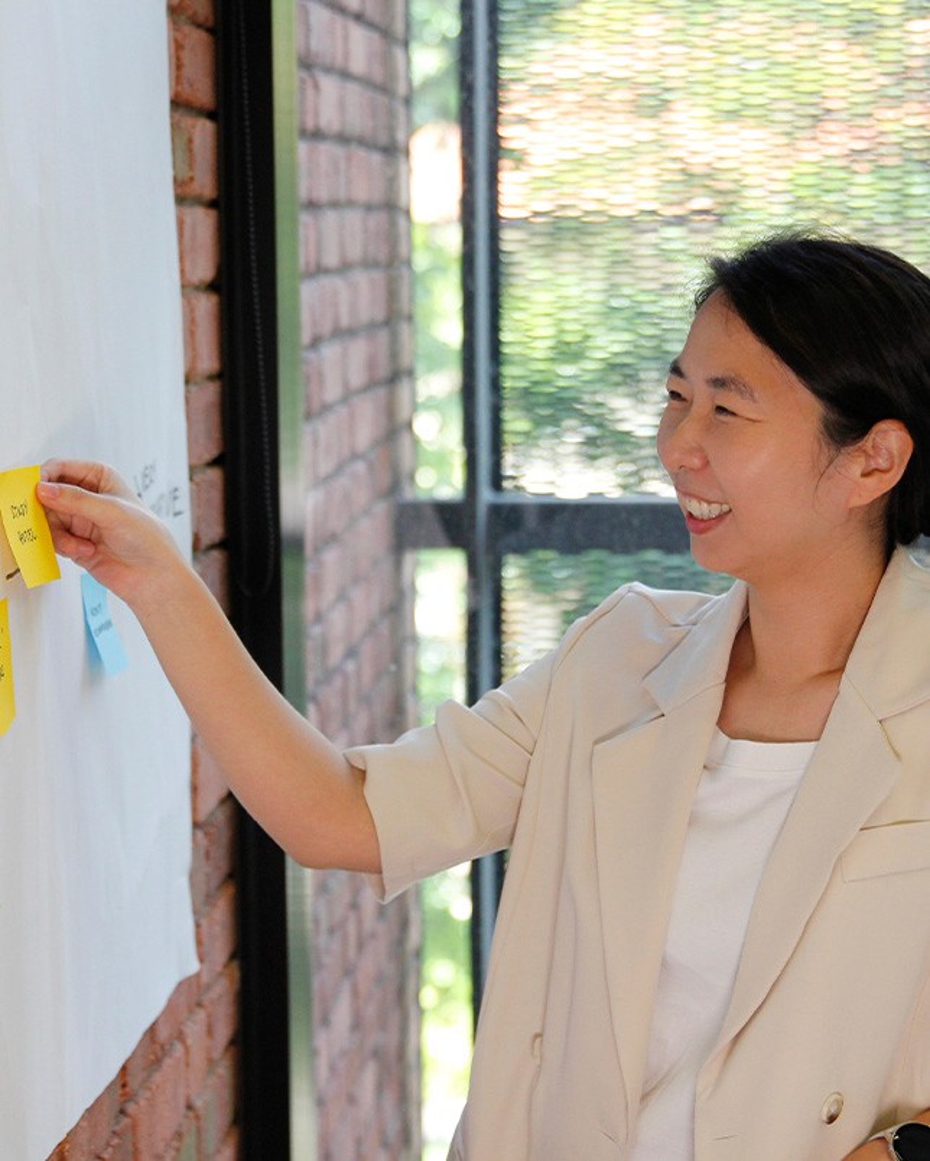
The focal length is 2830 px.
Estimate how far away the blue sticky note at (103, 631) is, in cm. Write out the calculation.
Opposite edges: (82, 572), (113, 676)
Real size ≈ 7.2 cm
Size in pixels = √((113 − 82)² + (676 − 572)²) = 109 px
Distance from the camera = focal length × real size / size in pixels = 2830 × 7.2 / 109 = 186.9 cm
